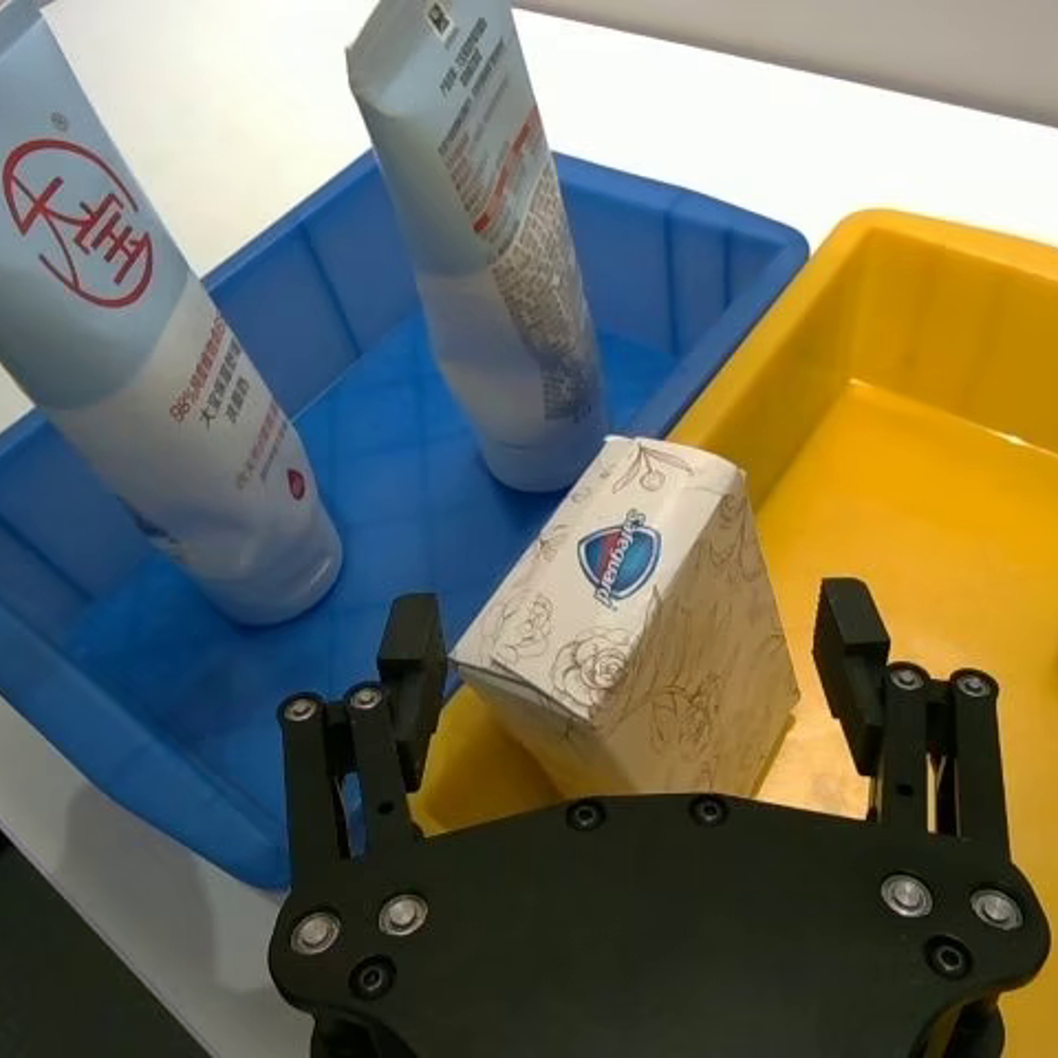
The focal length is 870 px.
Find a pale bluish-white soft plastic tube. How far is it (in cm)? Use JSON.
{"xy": [120, 333], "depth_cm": 20.0}
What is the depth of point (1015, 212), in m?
0.364
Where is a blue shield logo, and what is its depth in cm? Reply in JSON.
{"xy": [624, 560], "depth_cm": 16.0}
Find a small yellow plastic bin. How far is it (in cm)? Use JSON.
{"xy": [990, 287], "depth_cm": 25.6}
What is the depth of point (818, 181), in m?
0.397
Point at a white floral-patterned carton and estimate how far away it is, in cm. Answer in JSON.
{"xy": [638, 640], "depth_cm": 14.4}
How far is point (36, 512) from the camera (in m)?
0.280
